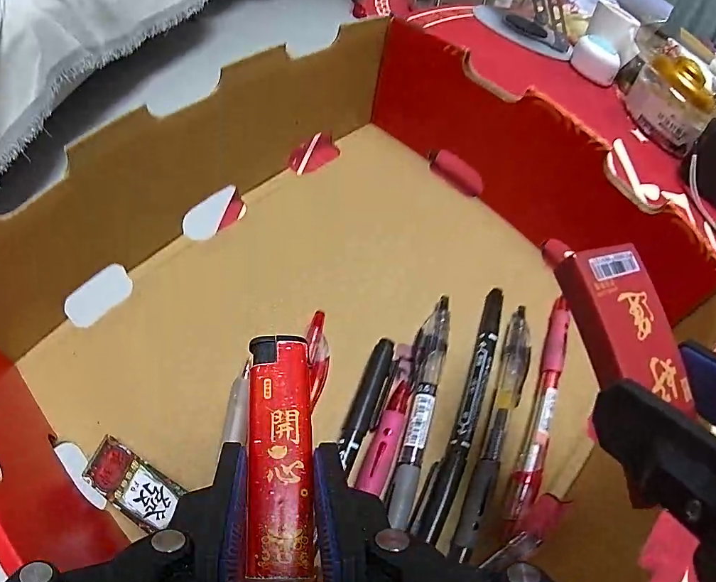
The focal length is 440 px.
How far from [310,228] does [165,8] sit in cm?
104.1

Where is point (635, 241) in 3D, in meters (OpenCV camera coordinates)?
(0.153, -0.032, 0.203)

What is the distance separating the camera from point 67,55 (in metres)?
0.63

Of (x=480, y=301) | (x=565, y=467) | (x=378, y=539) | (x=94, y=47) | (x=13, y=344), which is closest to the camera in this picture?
(x=378, y=539)

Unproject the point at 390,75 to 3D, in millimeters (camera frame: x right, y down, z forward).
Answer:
(26, -139, 257)

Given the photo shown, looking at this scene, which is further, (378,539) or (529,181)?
(529,181)

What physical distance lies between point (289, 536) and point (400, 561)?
0.147 feet

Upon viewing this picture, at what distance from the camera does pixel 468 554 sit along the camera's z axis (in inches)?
6.14

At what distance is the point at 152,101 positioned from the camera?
3.172 feet

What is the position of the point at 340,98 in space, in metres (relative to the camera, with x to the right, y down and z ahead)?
(-0.006, -0.119, 0.251)

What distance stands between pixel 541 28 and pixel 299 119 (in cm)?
47.8

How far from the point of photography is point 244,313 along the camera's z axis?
205 millimetres

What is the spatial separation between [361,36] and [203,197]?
0.13 meters

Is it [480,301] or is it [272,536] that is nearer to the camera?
[272,536]

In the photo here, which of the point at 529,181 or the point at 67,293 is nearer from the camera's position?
the point at 67,293

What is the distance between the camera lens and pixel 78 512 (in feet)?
0.38

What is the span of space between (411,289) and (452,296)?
2.3cm

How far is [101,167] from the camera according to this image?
0.15 metres

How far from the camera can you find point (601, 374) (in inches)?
3.85

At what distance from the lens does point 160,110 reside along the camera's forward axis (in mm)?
949

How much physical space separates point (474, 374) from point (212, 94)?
17.7 centimetres

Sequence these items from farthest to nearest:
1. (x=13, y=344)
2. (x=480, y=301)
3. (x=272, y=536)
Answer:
(x=480, y=301) > (x=13, y=344) > (x=272, y=536)

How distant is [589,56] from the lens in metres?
0.43
